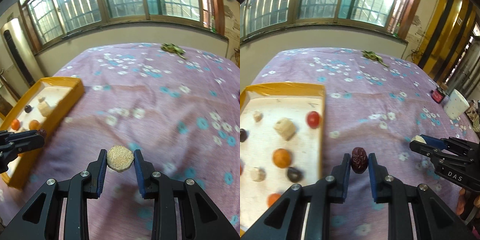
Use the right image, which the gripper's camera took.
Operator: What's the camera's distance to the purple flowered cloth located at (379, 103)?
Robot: 290 mm
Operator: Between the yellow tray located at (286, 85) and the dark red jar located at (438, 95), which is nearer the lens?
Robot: the yellow tray
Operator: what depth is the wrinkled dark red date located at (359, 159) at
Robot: 110 mm
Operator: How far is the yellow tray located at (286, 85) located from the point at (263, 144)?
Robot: 138 mm
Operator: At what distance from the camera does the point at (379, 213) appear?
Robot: 131 mm
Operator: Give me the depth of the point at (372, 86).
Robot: 333 mm
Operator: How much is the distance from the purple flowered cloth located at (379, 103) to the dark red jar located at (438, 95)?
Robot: 302 mm
